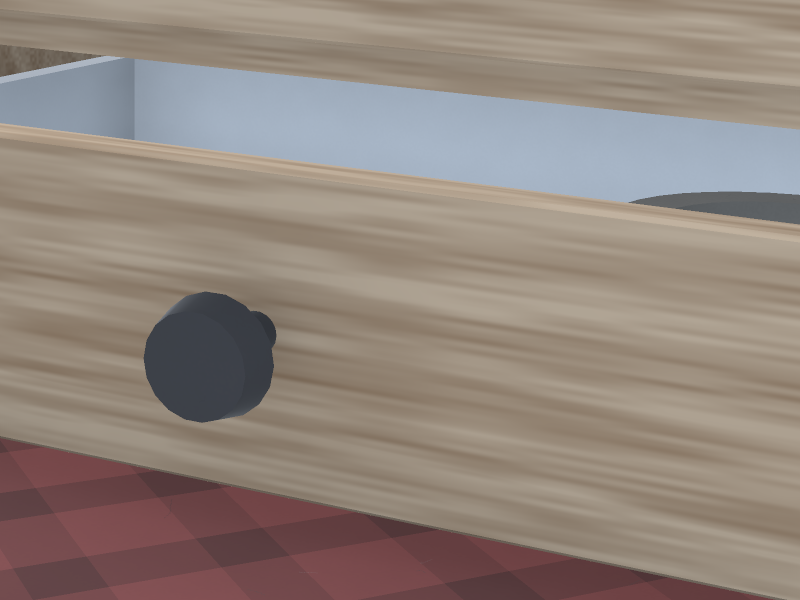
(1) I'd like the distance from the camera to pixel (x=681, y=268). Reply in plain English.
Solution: That's 32.7 cm.
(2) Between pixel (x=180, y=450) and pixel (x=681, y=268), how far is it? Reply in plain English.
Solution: 12.7 cm
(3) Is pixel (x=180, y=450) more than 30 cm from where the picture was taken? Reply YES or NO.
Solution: YES
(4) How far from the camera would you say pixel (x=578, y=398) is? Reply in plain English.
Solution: Somewhere near 34.2 cm.
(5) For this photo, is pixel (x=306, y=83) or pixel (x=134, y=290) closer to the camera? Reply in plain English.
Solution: Pixel (x=134, y=290) is nearer the lens.
